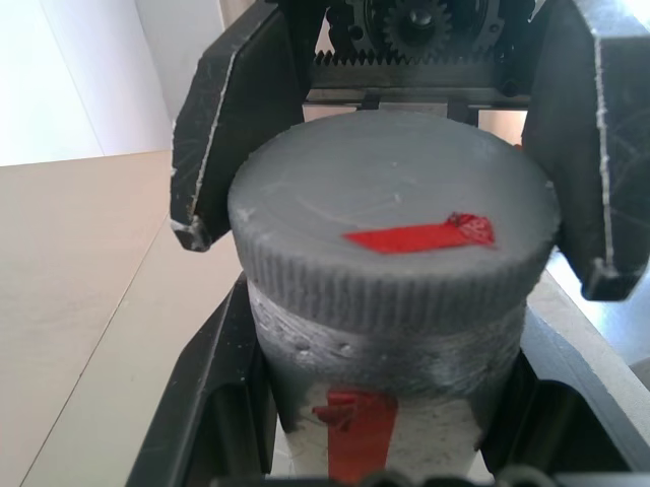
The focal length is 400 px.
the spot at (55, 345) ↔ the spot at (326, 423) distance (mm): 350
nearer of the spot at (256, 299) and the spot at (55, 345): spot at (256, 299)
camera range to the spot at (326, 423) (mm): 63
